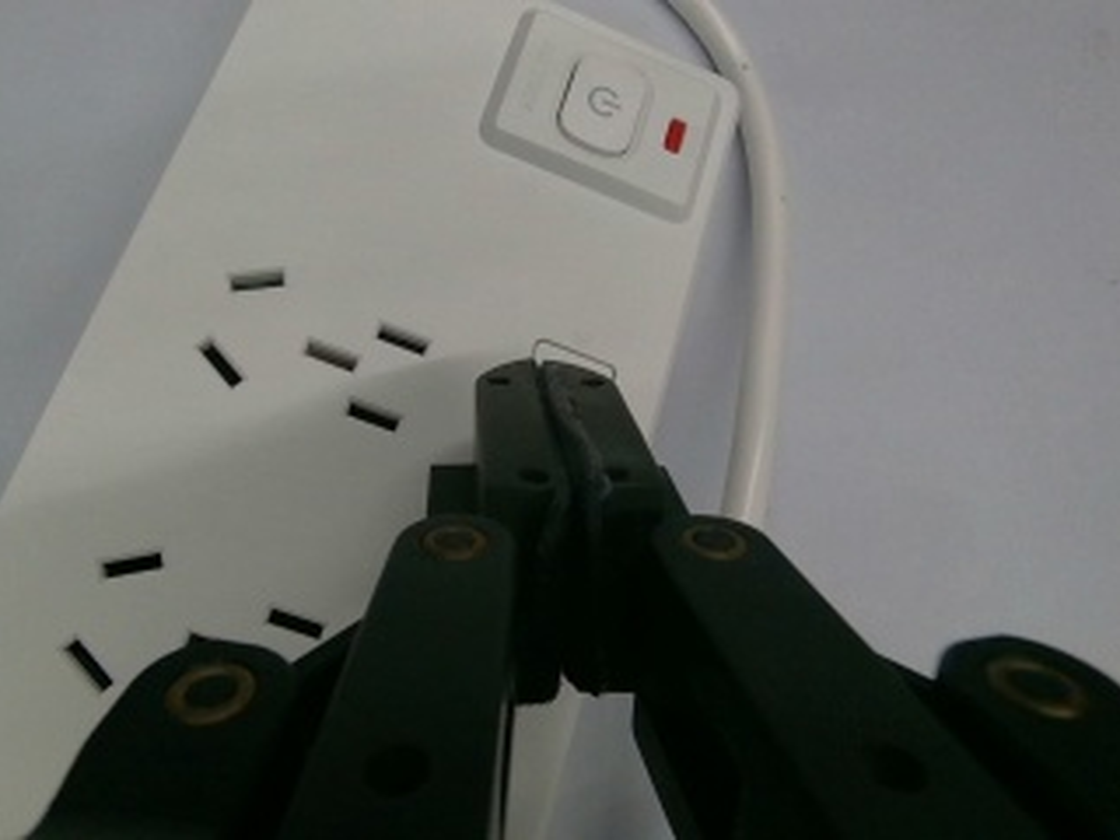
### To line the white power strip up horizontally with the power switch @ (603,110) in the image, which way should it not slide, left or right?
left

### If the arm was aimed at the power switch but stopped at the white power strip, on which side of its target did it miss, right or left?
left

